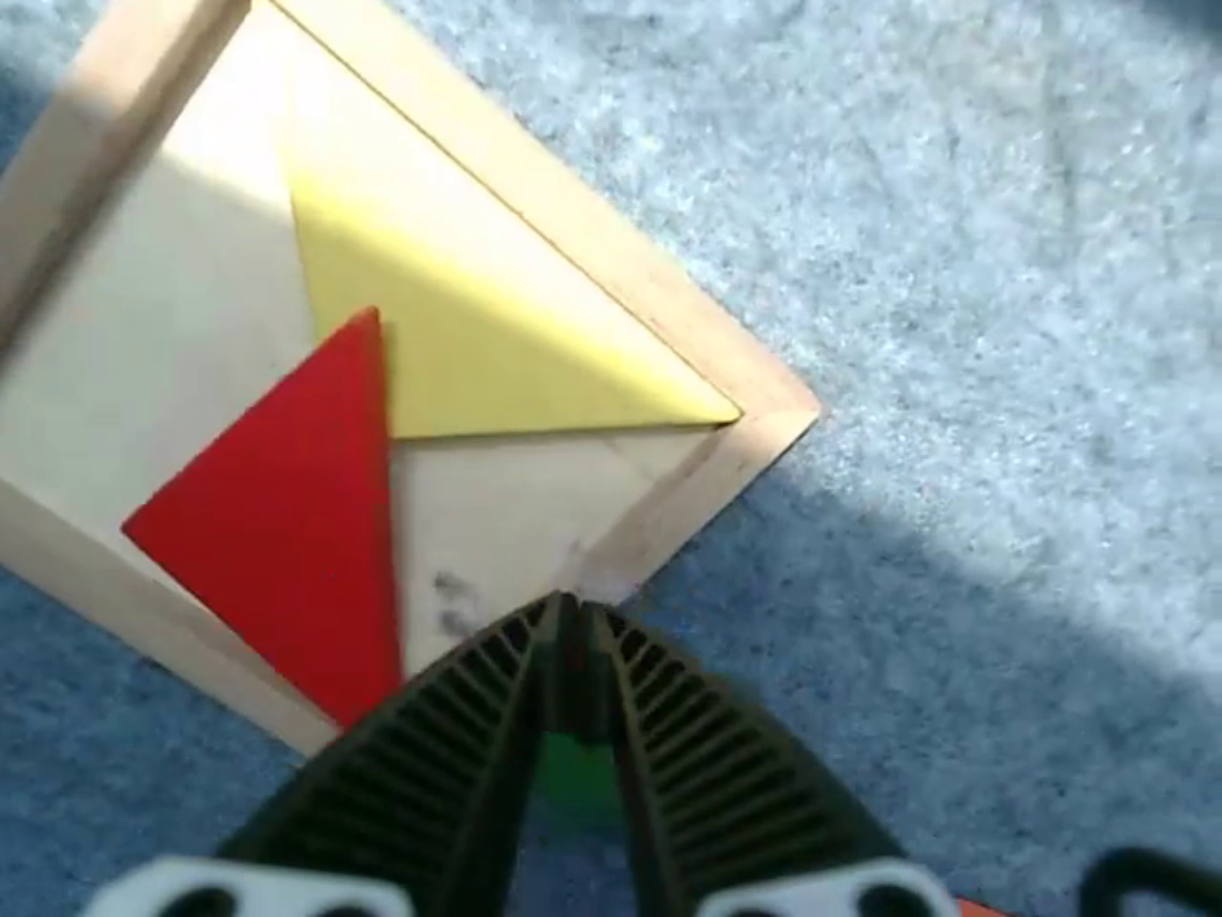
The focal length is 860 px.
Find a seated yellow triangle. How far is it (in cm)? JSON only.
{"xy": [506, 342], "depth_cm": 14.0}
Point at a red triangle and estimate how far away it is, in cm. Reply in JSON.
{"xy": [270, 526], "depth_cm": 15.0}
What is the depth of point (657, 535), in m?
0.15
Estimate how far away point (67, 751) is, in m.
0.18
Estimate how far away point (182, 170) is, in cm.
13.6
